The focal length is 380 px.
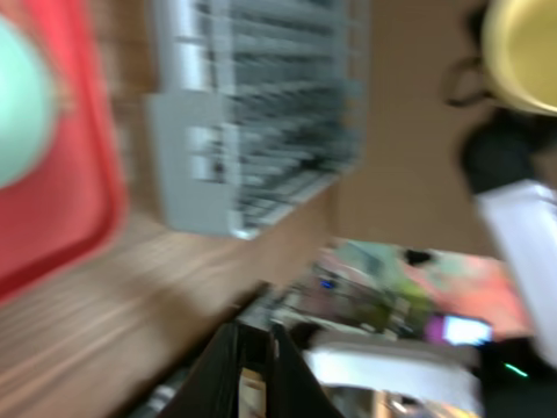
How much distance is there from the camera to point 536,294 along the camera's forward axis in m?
0.360

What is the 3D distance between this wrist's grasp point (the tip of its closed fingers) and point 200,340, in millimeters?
495

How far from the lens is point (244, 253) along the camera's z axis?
0.631 meters

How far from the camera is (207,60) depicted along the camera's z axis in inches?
14.83

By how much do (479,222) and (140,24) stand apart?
2.486ft

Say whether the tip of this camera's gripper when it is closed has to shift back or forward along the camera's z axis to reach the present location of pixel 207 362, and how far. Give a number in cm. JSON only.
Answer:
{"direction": "back", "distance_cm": 2.4}

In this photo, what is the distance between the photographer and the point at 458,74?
2.507 ft

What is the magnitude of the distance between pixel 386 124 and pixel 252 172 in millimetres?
441

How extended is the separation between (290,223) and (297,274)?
0.135m

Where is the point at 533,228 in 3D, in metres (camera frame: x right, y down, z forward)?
(0.225, 0.017, 0.345)

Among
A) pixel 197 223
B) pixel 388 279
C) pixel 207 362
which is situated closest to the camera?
pixel 207 362

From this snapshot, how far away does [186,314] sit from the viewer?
1.688 feet

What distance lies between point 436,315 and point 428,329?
10.6 cm

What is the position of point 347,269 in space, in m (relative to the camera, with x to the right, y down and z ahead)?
(0.508, 0.454, 2.837)

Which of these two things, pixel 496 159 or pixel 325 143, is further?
pixel 325 143

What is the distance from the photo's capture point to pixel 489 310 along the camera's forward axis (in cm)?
218.2

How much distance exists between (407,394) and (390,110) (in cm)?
59.2

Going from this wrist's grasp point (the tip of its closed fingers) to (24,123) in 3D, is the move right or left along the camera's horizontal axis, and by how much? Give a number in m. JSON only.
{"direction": "left", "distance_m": 0.185}

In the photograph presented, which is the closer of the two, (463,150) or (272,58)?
(463,150)

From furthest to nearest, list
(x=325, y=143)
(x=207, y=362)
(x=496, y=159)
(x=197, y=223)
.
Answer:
1. (x=325, y=143)
2. (x=197, y=223)
3. (x=496, y=159)
4. (x=207, y=362)

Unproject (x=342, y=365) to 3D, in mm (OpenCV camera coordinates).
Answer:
(81, 197, 479)

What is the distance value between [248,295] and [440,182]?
49.1 centimetres

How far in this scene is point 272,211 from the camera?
1.634 feet

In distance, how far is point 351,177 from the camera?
37.42 inches

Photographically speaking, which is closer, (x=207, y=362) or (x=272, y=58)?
(x=207, y=362)

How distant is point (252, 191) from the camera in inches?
22.44

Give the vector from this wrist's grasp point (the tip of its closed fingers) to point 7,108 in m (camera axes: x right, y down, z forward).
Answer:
(-0.200, -0.111, 0.178)
